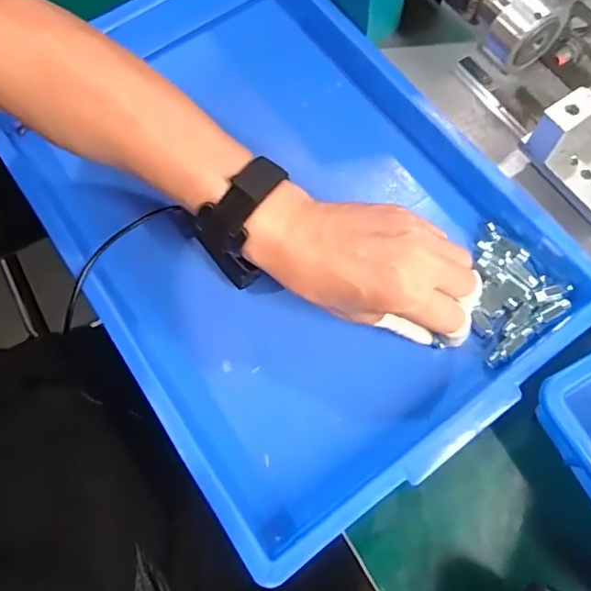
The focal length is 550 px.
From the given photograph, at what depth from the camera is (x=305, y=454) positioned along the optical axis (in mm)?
382

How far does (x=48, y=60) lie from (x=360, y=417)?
11.55 inches

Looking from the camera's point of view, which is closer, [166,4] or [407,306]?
[407,306]

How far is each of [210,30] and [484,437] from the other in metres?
0.413

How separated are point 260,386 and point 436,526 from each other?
0.480ft

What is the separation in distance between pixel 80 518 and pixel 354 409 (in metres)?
0.183

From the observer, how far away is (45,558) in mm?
306

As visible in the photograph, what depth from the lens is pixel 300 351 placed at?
1.314 ft

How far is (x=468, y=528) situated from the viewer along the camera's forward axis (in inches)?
14.43

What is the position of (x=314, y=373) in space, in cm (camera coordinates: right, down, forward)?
(1.5, 5.3, 39.7)

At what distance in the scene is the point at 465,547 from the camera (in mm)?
362

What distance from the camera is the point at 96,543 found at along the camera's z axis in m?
0.359

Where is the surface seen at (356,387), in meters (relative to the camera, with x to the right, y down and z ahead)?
(0.044, 0.062, 0.392)

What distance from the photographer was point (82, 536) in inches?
13.58

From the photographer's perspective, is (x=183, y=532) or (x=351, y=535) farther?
(x=183, y=532)

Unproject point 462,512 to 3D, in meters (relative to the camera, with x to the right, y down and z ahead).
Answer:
(0.110, 0.139, 0.371)

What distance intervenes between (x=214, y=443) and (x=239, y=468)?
24 mm

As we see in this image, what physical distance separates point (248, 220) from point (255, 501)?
182 millimetres

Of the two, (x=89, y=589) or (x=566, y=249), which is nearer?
(x=89, y=589)

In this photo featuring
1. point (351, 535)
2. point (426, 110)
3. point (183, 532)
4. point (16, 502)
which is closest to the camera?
point (16, 502)

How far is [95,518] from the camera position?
0.370 m

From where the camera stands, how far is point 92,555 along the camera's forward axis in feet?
1.143

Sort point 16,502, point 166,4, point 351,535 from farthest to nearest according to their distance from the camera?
point 166,4
point 351,535
point 16,502
